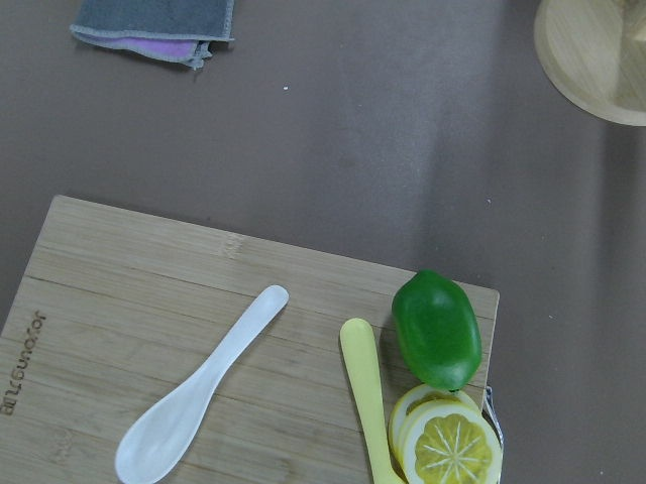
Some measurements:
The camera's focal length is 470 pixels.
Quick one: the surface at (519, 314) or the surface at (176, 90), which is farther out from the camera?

The surface at (176, 90)

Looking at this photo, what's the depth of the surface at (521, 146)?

Roughly 14.1 inches

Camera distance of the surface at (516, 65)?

Roughly 14.7 inches

